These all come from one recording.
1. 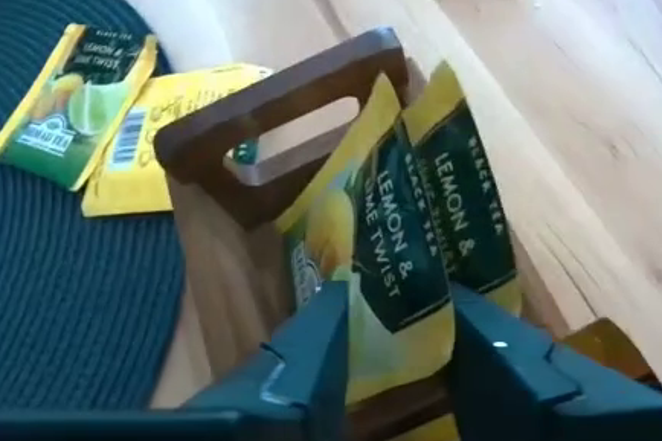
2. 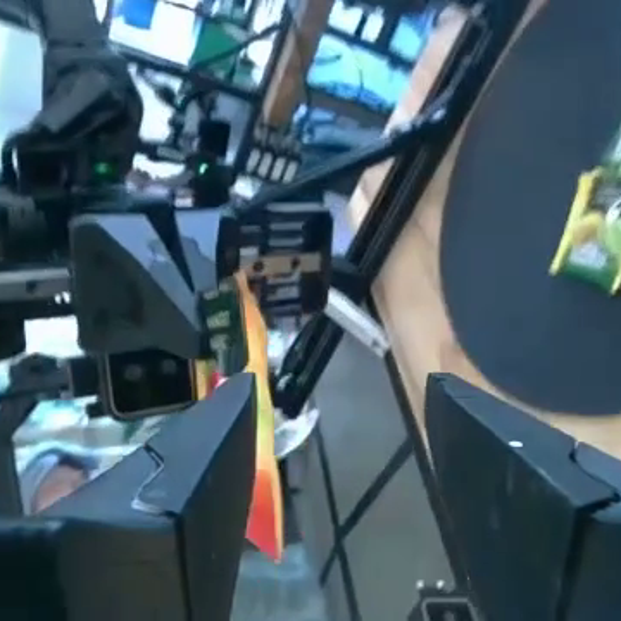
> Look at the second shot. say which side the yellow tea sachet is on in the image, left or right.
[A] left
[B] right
B
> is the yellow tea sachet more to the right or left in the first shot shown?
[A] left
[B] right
A
